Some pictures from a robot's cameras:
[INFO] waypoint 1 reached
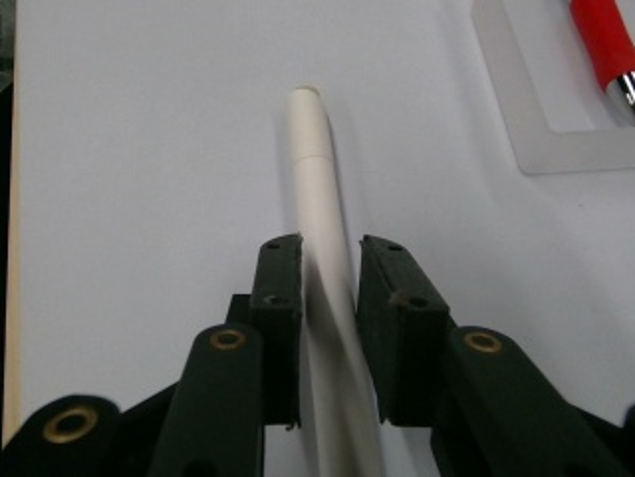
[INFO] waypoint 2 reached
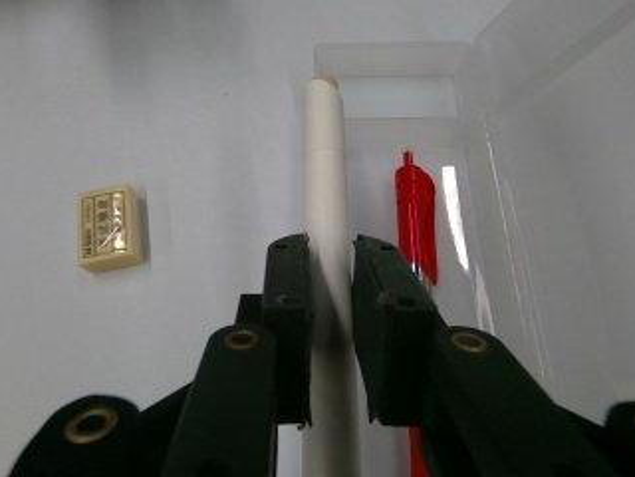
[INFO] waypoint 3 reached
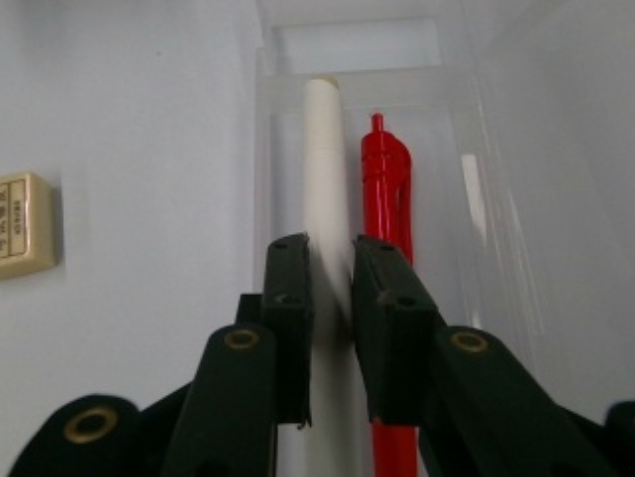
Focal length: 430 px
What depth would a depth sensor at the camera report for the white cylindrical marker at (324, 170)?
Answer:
About 10.3 centimetres.
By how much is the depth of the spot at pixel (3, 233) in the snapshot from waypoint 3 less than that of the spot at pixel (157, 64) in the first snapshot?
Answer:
2.6 centimetres.
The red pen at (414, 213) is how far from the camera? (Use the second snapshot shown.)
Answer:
About 17.7 centimetres.
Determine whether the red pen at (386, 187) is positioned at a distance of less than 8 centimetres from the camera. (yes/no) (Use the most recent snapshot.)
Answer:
No.
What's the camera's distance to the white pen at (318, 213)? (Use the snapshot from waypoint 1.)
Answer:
About 10.2 centimetres.
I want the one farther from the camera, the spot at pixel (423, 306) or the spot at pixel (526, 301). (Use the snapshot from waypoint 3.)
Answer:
The spot at pixel (526, 301).
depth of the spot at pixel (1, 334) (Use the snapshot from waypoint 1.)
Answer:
About 22.9 centimetres.
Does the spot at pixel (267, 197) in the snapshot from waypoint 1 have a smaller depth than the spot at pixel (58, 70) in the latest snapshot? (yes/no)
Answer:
Yes.
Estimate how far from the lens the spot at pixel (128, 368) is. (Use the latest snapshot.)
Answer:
About 13.3 centimetres.
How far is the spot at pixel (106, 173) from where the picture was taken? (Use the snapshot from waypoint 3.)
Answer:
About 15.4 centimetres.
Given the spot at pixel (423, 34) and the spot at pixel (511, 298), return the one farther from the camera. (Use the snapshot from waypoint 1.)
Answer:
The spot at pixel (423, 34).
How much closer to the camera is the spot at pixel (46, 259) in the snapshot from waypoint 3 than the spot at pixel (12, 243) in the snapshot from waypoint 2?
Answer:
4.1 centimetres.
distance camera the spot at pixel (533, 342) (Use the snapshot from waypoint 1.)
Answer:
About 11.4 centimetres.
